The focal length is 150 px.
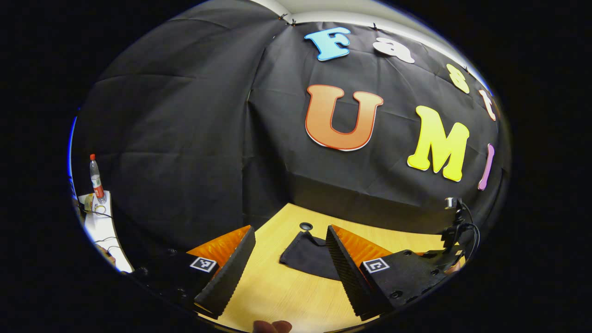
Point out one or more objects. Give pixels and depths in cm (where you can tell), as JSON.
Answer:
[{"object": "dark jeans", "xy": [307, 256], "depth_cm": 35.1}, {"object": "light wooden table", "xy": [286, 296]}, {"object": "red-capped bottle", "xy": [96, 178]}]

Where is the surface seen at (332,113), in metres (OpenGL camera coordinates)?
(0.144, 0.246, -0.525)

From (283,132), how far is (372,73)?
49.2cm

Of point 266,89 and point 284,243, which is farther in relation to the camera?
point 266,89

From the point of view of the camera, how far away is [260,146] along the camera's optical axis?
64.5 centimetres

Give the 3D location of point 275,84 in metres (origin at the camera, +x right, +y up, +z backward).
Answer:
(-0.087, 0.429, -0.559)

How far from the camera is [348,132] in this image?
52.0 centimetres

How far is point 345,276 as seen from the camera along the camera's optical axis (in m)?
0.074

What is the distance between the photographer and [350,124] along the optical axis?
0.512m

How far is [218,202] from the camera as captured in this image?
573mm

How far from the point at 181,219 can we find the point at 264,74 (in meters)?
0.822

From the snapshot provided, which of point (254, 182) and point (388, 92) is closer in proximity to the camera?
point (388, 92)

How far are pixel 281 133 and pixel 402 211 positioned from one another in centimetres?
63.6

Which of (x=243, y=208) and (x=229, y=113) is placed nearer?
(x=229, y=113)

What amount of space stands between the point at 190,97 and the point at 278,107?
0.374 meters

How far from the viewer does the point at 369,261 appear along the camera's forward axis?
2.61 inches

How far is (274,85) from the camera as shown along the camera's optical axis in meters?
0.559

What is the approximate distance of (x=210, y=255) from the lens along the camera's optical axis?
0.079 meters
